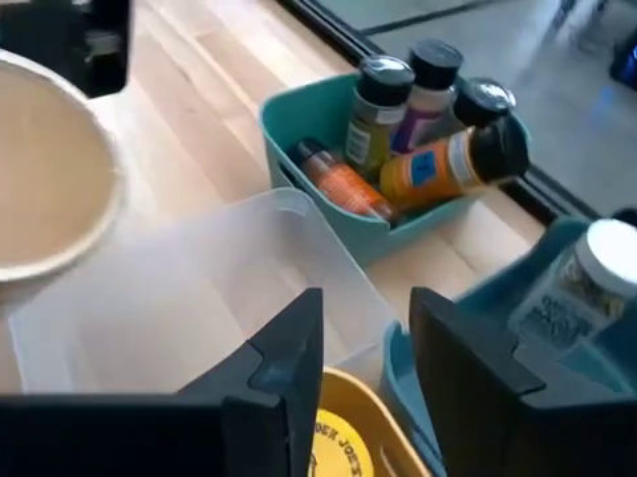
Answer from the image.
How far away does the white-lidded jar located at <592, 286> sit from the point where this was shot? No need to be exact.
~25 centimeters.
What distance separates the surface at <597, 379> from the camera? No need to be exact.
~31 centimeters.
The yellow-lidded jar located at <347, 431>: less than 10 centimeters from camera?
Nope.
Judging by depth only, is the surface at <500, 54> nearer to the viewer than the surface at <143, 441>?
Nope.
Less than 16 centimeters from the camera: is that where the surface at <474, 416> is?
Yep.
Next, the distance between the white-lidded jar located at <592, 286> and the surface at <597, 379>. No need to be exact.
~10 centimeters.
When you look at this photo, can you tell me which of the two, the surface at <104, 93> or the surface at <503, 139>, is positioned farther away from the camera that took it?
The surface at <503, 139>.
